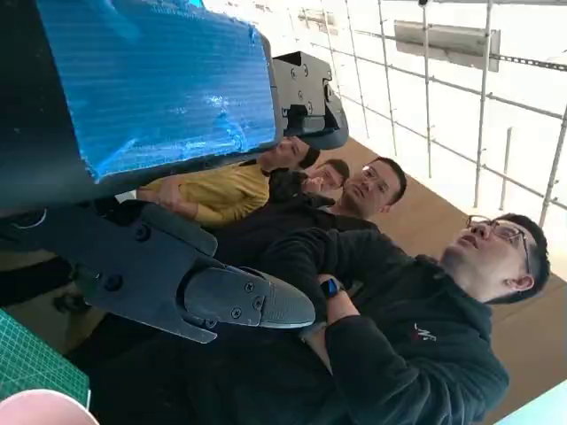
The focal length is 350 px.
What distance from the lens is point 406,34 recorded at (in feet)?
10.785

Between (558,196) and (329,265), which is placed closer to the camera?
(329,265)

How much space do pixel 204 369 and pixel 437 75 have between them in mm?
3382

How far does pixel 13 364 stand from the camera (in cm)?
42.0

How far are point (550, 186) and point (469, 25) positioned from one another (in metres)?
1.400

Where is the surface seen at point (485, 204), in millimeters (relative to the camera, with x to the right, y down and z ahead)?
(1970, -104, 3352)

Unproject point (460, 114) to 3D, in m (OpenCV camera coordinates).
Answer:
(1.633, -0.921, 3.167)

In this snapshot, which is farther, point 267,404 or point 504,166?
point 504,166

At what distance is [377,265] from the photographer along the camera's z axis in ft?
2.625

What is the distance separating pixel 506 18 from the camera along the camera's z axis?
2397 millimetres

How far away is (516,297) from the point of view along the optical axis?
2.422 feet

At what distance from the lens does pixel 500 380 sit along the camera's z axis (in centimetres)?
59.5

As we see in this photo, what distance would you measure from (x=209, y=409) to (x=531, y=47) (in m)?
2.916

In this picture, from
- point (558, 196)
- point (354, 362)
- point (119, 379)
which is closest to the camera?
point (354, 362)

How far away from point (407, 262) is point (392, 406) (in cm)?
37.5

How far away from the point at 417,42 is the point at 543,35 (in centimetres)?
113.5

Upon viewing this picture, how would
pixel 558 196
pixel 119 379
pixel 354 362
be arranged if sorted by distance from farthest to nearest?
pixel 558 196, pixel 119 379, pixel 354 362

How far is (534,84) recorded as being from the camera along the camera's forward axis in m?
2.438

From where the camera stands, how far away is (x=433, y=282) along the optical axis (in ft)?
2.437

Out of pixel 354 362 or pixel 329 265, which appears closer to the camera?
pixel 354 362

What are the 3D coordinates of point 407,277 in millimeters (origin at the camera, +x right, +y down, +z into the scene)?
(275, 139, 765)

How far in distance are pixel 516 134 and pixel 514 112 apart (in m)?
0.174

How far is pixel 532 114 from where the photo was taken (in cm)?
255.3
